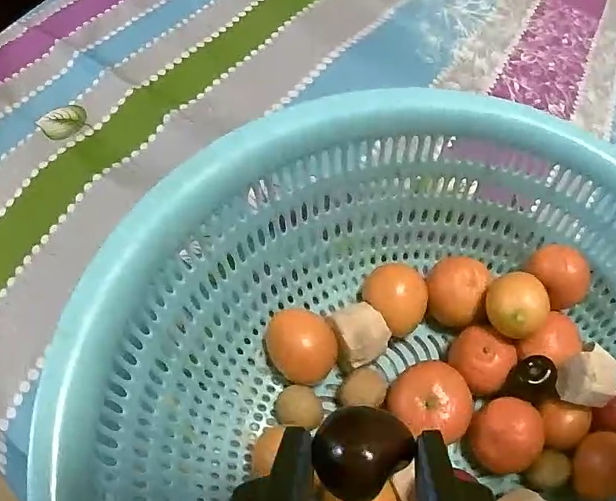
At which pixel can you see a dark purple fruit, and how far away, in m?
(358,454), 0.110 metres
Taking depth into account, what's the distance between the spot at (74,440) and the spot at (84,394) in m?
0.016
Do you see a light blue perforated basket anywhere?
yep
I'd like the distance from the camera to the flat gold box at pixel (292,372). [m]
not in the image
